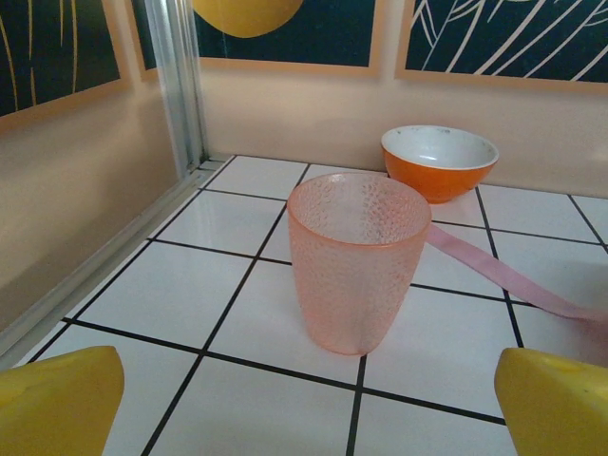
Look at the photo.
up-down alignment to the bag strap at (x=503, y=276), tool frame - down by 0.096m
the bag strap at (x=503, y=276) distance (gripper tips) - 0.264m
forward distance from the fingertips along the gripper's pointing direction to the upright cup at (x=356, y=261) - 0.084m
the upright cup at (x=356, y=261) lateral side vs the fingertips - right
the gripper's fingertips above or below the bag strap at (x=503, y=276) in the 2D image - below
